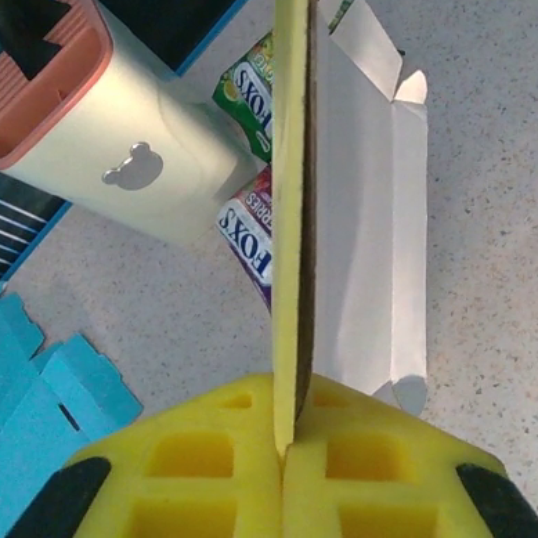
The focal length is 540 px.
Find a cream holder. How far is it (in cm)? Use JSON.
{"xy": [109, 151], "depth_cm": 40.6}
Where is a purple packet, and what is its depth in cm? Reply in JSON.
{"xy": [248, 237], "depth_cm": 44.2}
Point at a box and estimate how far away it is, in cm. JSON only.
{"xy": [298, 151], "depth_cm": 6.4}
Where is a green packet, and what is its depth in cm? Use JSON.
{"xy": [248, 96], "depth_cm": 53.4}
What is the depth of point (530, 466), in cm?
32.1
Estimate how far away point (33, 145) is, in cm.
37.3
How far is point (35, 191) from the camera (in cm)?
66.4
